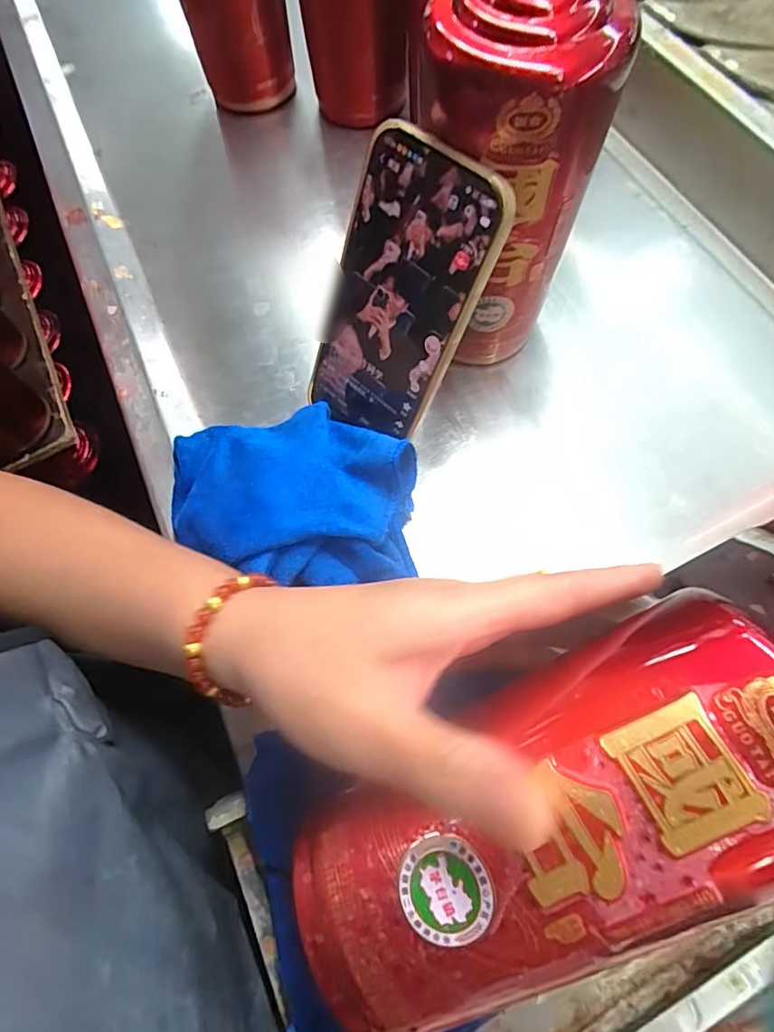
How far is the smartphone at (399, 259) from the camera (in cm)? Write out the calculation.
Edge pixels: (451, 148), (370, 429)
Actual size across the view ≈ 14.8 cm
Apparent size = √((451 - 370)² + (429 - 148)²) = 292 px
Focal length ≈ 510 px
Distance = focal length × actual size / apparent size = 510 × 14.8 / 292 = 25.8 cm
